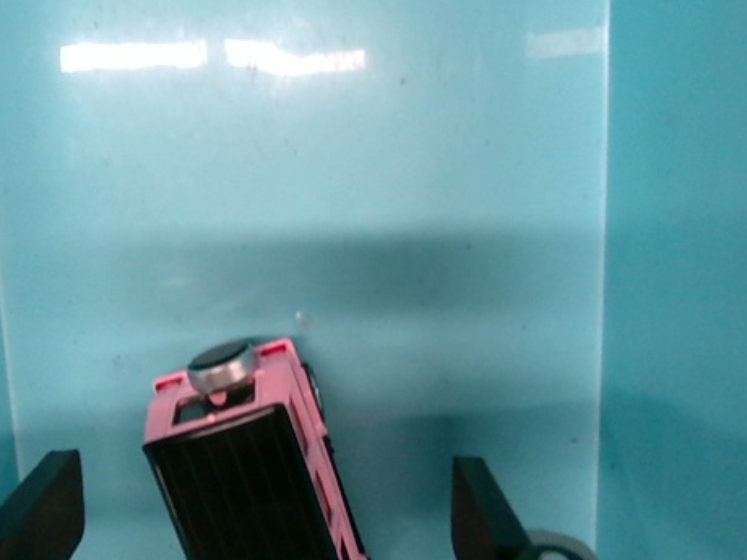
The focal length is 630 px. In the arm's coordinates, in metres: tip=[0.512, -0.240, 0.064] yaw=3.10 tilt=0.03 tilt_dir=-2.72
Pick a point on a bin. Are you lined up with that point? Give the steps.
Bin: at (466, 122)
Spot straight below the gripper: (274, 447)
Offset right in the image ≈ 0.068 m
Offset up in the image ≈ 0.095 m
Image right, in the arm's axes = (cos(yaw), sin(yaw)) = (cos(3.10), sin(3.10)) = (-0.999, 0.042)
Image up, in the arm's axes = (-sin(yaw), cos(yaw)) = (-0.042, -0.999)
Move = offset right × image right + offset up × image up = 0.068 × (-0.999, 0.042) + 0.095 × (-0.042, -0.999) = (-0.072, -0.092) m
Goal = tip + move = (0.512, -0.240) + (-0.072, -0.092) = (0.440, -0.332) m
Length of the move = √((-0.072)² + (-0.092)²) = 0.117 m
Lined up (within 0.02 m)? 0.117 ≥ 0.02, so no
